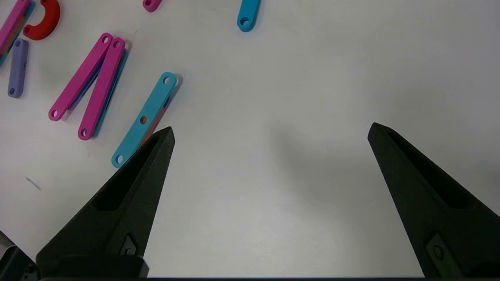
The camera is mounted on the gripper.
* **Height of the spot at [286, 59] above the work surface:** 0.0 centimeters
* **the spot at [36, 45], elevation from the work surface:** 0.0 centimeters
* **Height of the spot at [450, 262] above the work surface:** 14.7 centimeters
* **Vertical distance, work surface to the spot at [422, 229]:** 13.6 centimeters
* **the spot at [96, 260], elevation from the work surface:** 18.3 centimeters
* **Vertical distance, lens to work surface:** 23.7 centimeters
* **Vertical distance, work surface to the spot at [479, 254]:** 15.6 centimeters
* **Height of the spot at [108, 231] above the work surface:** 17.6 centimeters
